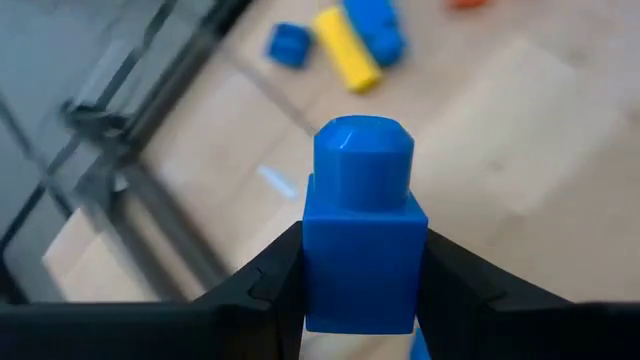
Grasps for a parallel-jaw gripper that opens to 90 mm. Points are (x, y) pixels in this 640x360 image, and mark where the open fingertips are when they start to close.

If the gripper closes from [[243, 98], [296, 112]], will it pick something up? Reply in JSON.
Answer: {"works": false, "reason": "misses"}

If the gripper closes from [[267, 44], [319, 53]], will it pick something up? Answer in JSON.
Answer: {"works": true}

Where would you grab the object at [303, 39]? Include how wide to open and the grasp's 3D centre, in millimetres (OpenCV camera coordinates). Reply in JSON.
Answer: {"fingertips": [[284, 82], [301, 17]], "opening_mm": 59, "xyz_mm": [-27, -119, 289]}

